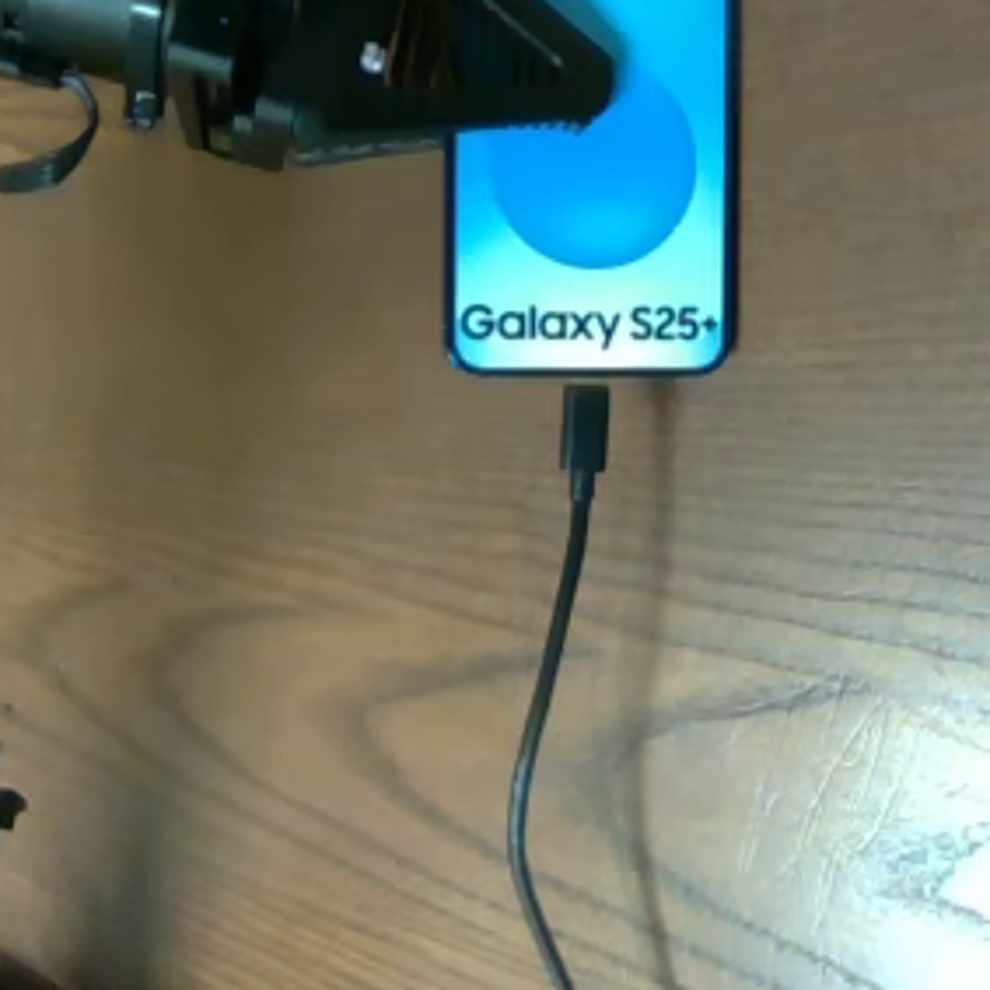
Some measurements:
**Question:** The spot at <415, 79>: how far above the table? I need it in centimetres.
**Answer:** 8.3 cm

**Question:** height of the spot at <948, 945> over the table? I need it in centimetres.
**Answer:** 0.0 cm

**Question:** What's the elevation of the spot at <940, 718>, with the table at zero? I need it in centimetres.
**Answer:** 0.0 cm

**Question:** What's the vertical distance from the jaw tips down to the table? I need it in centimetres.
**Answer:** 20.4 cm

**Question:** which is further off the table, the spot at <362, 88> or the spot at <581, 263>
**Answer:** the spot at <362, 88>

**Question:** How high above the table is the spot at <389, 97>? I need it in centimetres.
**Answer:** 8.8 cm

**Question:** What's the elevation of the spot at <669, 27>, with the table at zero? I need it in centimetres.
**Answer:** 1.7 cm

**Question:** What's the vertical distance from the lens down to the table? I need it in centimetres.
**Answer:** 27.8 cm

